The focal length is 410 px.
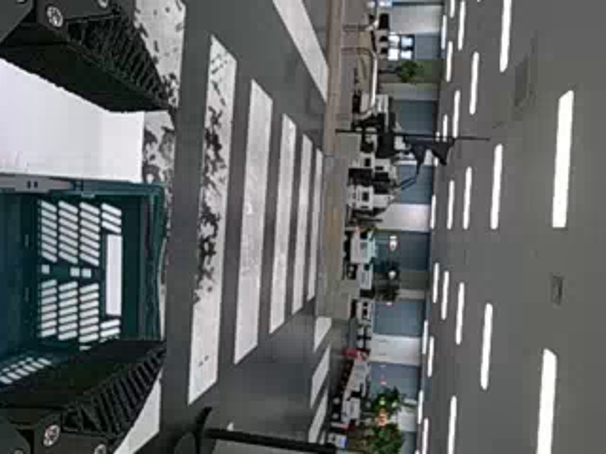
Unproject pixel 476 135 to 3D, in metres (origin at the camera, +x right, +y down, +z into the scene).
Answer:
(3.421, -1.820, 7.958)

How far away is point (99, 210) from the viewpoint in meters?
0.45

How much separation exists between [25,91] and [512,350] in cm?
550.9

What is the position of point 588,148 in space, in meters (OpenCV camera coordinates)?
(2.360, -0.654, 3.286)

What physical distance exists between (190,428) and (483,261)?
5610 mm

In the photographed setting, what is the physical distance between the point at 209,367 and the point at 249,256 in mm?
974

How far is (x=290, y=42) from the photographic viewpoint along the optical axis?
165.70 inches

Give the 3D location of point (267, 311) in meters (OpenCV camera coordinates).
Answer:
(-0.344, 0.832, 4.081)

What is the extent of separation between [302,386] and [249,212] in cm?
363.5

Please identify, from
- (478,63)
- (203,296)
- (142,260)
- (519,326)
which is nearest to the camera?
(142,260)

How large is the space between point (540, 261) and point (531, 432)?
1753 mm

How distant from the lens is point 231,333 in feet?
10.40

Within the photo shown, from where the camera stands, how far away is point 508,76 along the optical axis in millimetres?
5820

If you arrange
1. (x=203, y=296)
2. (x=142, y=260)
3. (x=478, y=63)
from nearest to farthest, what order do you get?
(x=142, y=260) < (x=203, y=296) < (x=478, y=63)

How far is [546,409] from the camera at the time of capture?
3.70m

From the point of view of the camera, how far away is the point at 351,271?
9.73m

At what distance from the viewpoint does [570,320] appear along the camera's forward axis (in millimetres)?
3388

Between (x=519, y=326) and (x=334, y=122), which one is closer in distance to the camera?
(x=519, y=326)

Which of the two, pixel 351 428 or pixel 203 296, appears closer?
pixel 203 296

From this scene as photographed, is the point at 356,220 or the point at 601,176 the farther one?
the point at 356,220

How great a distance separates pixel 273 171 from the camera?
3959 millimetres

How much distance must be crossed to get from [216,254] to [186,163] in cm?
72.2

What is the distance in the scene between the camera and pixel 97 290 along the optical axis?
1.497 ft
